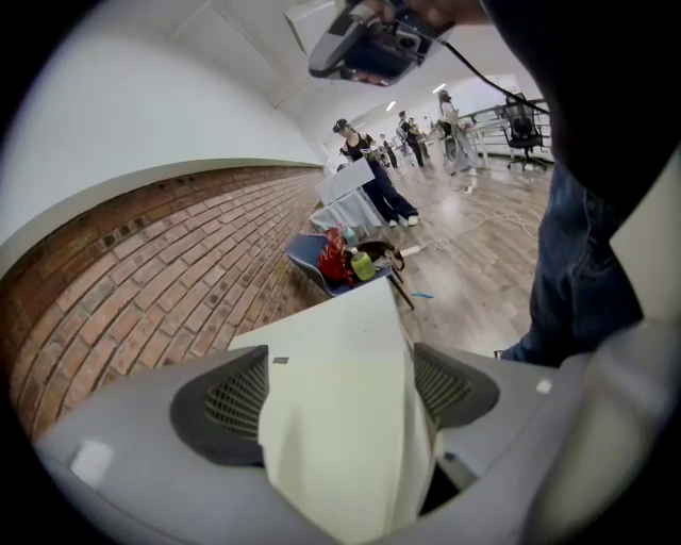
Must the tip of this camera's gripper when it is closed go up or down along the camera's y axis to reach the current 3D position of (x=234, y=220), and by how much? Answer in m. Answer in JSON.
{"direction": "up", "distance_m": 0.329}

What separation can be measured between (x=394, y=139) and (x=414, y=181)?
183.4 cm

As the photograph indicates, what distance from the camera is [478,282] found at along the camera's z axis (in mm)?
886

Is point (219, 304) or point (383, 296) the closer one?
point (383, 296)

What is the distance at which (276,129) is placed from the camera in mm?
1660

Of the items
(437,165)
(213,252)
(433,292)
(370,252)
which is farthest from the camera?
(437,165)

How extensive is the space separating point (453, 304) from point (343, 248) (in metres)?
0.785

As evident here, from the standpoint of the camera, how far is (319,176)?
345.7 centimetres

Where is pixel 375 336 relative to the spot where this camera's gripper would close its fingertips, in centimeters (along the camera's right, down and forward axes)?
(4.5, 5.7, 13.9)

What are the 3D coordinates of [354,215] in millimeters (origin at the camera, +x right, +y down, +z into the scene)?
(130, -586, 1666)

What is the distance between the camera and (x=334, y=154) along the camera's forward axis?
4.115 m

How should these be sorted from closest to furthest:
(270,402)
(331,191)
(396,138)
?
(270,402) → (331,191) → (396,138)

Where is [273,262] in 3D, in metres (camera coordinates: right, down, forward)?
(-0.433, -0.047, 0.959)

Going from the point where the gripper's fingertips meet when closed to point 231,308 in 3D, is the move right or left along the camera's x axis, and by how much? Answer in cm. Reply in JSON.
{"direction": "left", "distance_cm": 47.3}

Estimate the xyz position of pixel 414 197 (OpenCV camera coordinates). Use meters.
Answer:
(1.203, -1.220, 2.424)

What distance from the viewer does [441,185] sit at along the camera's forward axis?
2.254 m

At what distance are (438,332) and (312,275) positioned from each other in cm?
81.6

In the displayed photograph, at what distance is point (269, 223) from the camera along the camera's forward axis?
107.9cm

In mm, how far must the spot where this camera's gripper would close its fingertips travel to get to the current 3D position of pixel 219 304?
665

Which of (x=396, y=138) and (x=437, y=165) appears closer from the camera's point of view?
(x=437, y=165)

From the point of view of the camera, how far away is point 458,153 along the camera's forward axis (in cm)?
210.9

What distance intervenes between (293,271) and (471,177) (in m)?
2.960

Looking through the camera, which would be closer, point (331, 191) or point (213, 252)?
point (213, 252)

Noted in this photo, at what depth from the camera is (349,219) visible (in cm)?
170.1

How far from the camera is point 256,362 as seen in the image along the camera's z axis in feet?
0.222

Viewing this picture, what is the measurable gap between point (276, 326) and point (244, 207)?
0.849 m

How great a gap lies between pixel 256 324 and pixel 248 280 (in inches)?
8.61
